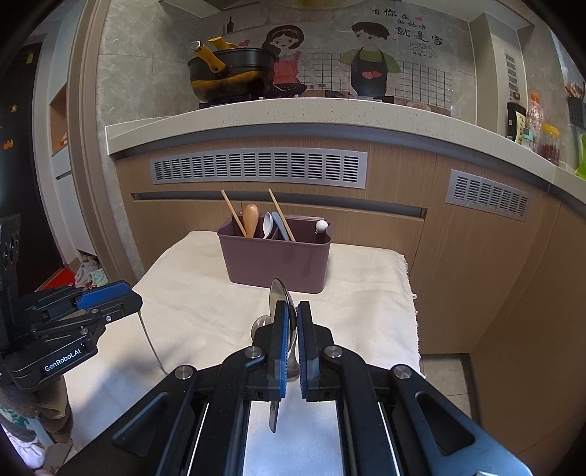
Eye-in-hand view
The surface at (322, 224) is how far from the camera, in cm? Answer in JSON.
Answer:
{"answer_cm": 38.2}
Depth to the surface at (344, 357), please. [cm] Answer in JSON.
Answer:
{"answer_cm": 7.3}
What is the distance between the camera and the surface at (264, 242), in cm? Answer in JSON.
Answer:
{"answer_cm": 34.9}
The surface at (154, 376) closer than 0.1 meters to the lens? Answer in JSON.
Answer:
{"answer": false}
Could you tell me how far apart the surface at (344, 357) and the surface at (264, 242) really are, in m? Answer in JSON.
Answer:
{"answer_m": 0.287}
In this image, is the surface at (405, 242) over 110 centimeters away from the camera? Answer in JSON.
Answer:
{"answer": false}
